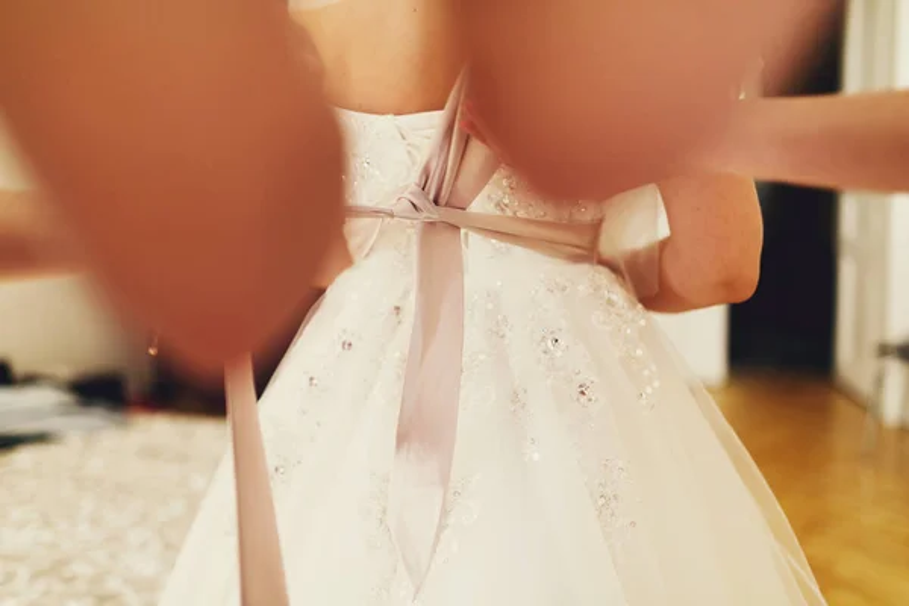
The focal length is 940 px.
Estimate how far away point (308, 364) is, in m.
1.024
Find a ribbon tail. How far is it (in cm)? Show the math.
Location: (429, 400)
Endpoints: (414, 588), (444, 224)
Size in pixels = √((444 - 414)² + (588 - 224)²) = 365 px
Real size ≈ 31.3 cm
Depth = focal length × real size / size in pixels = 940 × 31.3 / 365 = 80.6 cm
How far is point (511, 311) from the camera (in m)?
0.998
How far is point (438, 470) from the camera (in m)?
0.798
